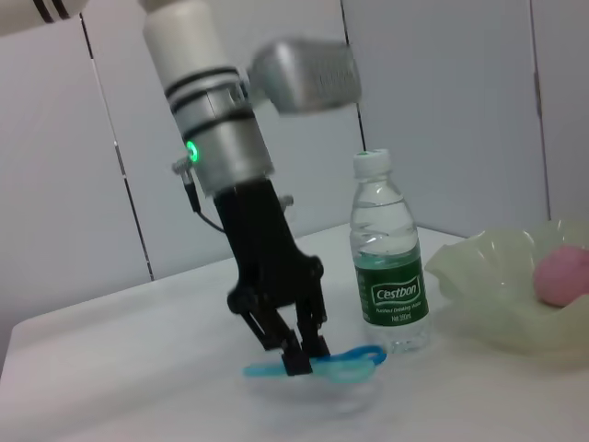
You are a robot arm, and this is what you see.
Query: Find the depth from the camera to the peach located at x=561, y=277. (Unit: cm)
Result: Around 50.9 centimeters
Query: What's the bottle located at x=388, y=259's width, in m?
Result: Around 0.058 meters
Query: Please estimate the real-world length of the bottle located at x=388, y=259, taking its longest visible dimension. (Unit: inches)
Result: Around 6.9 inches
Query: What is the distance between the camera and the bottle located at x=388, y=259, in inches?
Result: Around 18.6 inches
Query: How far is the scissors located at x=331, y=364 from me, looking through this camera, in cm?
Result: Around 39.3 centimeters
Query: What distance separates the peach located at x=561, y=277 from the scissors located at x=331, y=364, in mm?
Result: Around 249 millimeters
